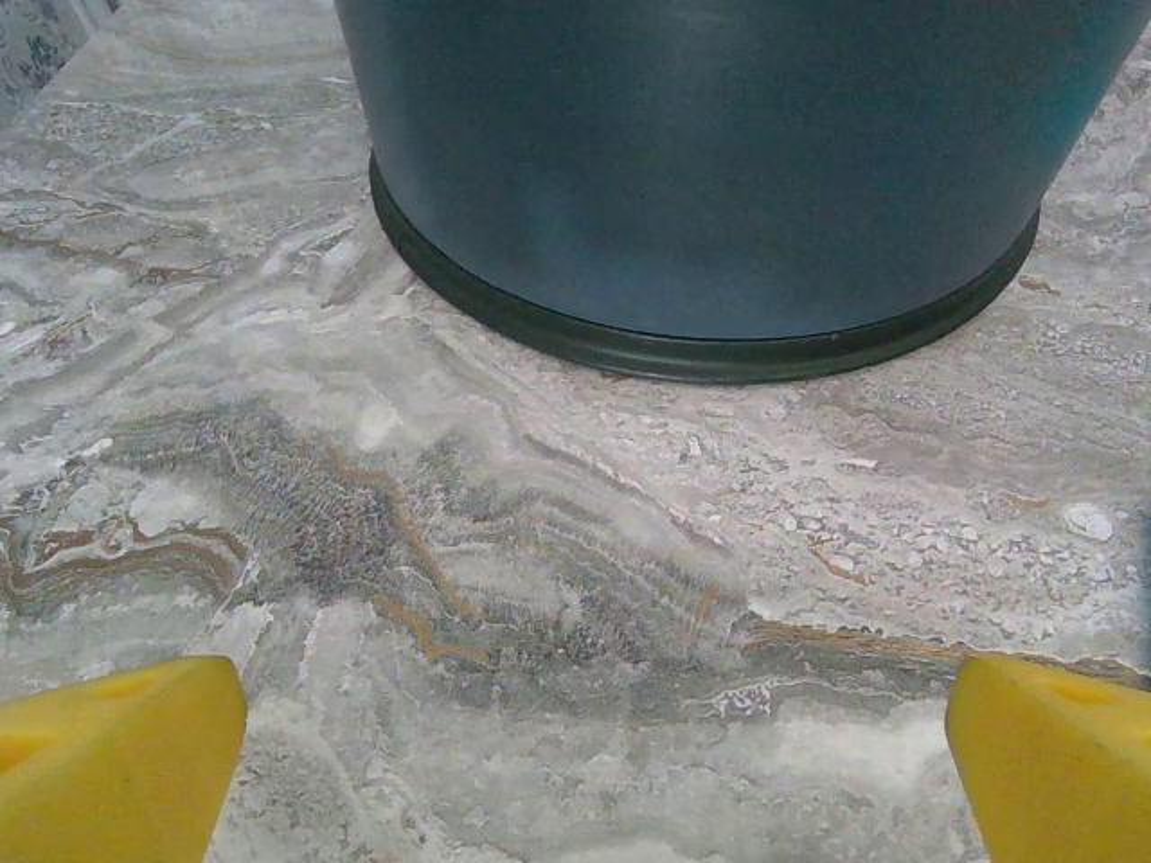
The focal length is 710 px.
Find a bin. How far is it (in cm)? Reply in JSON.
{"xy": [720, 162], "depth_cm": 14.5}
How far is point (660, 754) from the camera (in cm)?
13.8
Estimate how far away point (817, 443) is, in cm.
18.1
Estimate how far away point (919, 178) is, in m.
0.15
